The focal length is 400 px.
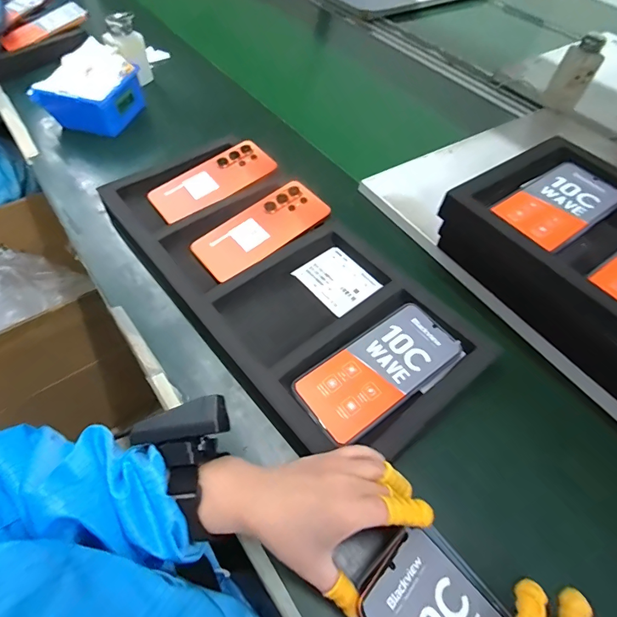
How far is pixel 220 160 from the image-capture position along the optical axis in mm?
563

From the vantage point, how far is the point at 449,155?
635 mm

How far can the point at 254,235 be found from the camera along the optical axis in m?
0.495

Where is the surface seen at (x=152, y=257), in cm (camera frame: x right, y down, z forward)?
(-18.5, -6.0, 46.7)

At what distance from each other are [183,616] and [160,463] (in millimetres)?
91

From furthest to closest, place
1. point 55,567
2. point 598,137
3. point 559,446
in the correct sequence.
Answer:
point 598,137, point 559,446, point 55,567

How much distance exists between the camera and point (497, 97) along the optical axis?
823 mm

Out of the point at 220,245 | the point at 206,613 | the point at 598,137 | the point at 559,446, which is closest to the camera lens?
the point at 206,613

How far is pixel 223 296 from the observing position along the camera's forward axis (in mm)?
443

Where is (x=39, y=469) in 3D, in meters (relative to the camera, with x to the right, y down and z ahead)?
(-0.180, 0.108, 0.266)

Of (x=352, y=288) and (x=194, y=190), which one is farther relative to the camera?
(x=194, y=190)

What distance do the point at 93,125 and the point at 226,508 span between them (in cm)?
61.2

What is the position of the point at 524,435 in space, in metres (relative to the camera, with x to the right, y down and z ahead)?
(0.219, 0.128, 0.419)

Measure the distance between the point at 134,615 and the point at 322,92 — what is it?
115.8cm

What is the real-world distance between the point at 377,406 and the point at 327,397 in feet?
0.156

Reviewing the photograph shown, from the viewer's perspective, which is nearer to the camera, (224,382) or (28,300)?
(224,382)

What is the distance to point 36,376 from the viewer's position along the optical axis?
77.5 cm

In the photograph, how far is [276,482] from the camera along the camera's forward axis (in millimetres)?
305

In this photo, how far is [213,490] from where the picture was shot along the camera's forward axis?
29.7 cm

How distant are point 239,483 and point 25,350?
0.637 meters

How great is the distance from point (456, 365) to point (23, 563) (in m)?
0.369

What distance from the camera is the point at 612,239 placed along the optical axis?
42.9 cm

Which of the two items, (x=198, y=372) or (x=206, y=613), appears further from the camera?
(x=198, y=372)
